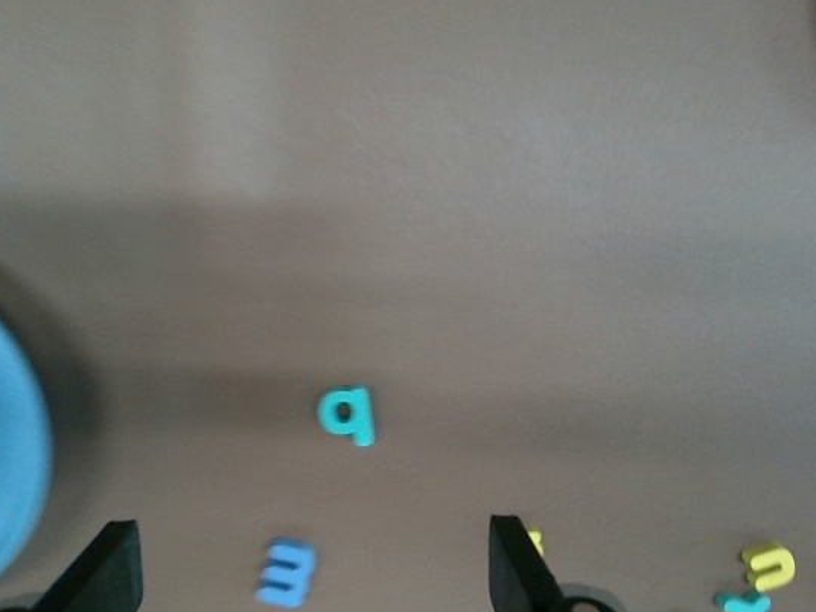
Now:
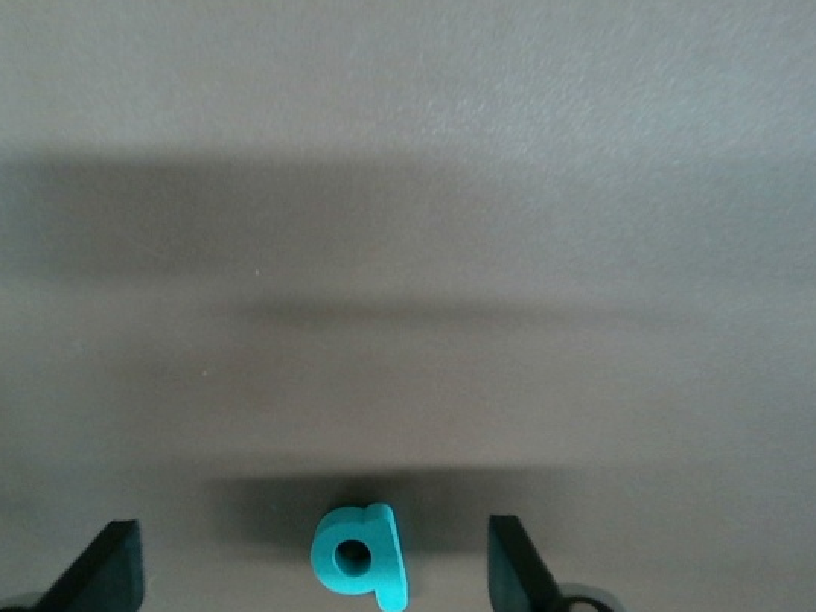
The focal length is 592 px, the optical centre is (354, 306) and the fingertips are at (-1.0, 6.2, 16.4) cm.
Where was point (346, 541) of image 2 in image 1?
[339, 402]
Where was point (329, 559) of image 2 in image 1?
[327, 412]
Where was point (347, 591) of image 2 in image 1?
[336, 431]
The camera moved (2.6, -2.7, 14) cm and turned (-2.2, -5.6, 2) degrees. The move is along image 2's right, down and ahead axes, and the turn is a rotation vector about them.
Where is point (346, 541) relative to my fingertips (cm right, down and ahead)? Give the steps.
In image 1: (339, 402)
Lens distortion: small
Without the rotation = (339, 402) rotated by (2.2, 5.6, -2) degrees = (400, 378)
Disparity in y = 378 − 541 = -163 px
Pixels from centre = 378 − 306 = 72 px
Depth = (focal length × move down − pixels from centre × move ahead) / disparity = (592 × (-2.7) − 72 × 14) / (-163) = (-1598.4 − 1008) / (-163) = -2606.4 / (-163) = 16.0 cm
Right of the camera = (x − centre x) × depth / focal length = (346 − 354) × 16.0 / 592 = -0.2 cm
Down from the camera = (y − centre y) × depth / focal length = (541 − 306) × 16.0 / 592 = 6.4 cm
Offset = (right, down, depth) − fingertips = (-0.2, 6.4, 16.0) − (-1.0, 6.2, 16.4) = (0.8, 0.2, -0.4) cm
Between the fingers? yes
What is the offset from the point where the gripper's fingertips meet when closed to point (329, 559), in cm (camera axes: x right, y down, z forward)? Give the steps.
In image 1: (327, 412)
Lens distortion: small
Without the rotation = (327, 412) rotated by (2.2, 5.6, -2) degrees = (388, 389)
Disparity in y = 389 − 559 = -170 px
Pixels from centre = 389 − 306 = 83 px
Depth = (focal length × move down − pixels from centre × move ahead) / disparity = (592 × (-2.7) − 83 × 14) / (-170) = (-1598.4 − 1162) / (-170) = -2760.4 / (-170) = 16.2 cm
Right of the camera = (x − centre x) × depth / focal length = (329 − 354) × 16.2 / 592 = -0.7 cm
Down from the camera = (y − centre y) × depth / focal length = (559 − 306) × 16.2 / 592 = 6.9 cm
Offset = (right, down, depth) − fingertips = (-0.7, 6.9, 16.2) − (-1.0, 6.2, 16.4) = (0.3, 0.7, -0.2) cm
Between the fingers? yes
